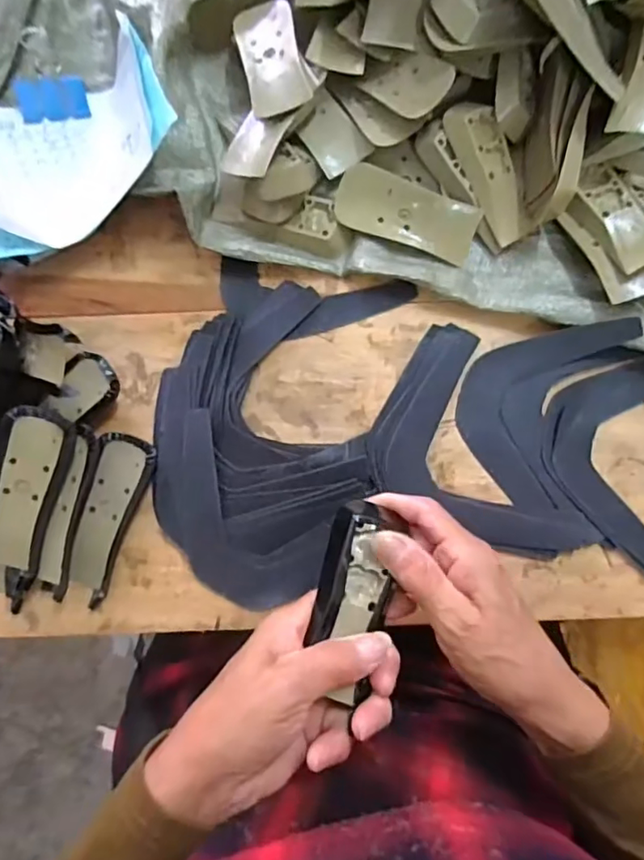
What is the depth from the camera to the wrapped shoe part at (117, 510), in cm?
38.6
